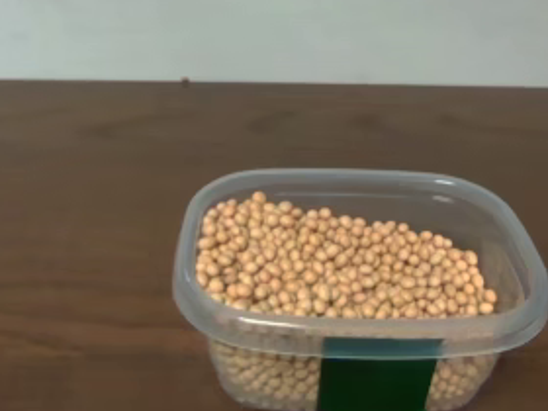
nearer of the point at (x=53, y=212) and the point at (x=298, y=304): the point at (x=298, y=304)
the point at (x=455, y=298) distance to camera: 299 mm
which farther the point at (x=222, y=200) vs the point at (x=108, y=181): the point at (x=108, y=181)
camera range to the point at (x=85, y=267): 379 mm
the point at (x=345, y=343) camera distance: 244 mm
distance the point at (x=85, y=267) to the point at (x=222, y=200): 113 mm
